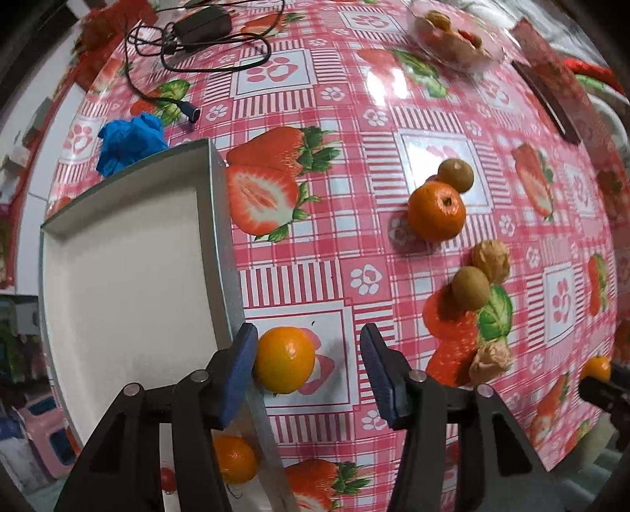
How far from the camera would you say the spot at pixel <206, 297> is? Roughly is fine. Around 15 centimetres
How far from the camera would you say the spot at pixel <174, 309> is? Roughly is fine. Around 15 centimetres
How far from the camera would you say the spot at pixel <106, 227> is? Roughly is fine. Around 15 centimetres
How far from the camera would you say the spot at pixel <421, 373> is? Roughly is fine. Around 7 centimetres
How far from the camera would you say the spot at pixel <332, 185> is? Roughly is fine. Around 15 centimetres
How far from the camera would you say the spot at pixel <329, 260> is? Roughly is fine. Around 15 centimetres
